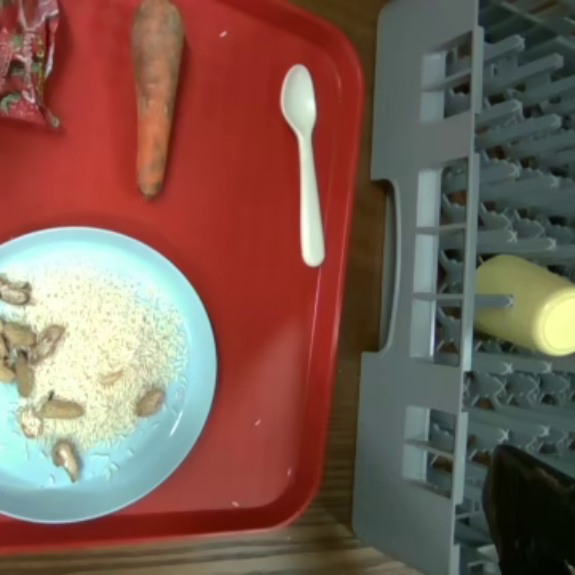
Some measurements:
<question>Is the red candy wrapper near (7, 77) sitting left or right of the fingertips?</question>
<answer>left</answer>
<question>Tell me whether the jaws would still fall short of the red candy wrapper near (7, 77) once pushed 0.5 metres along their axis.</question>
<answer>no</answer>
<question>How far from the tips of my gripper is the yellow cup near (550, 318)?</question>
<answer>38.3 centimetres</answer>
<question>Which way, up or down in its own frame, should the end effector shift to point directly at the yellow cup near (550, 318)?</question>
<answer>down</answer>
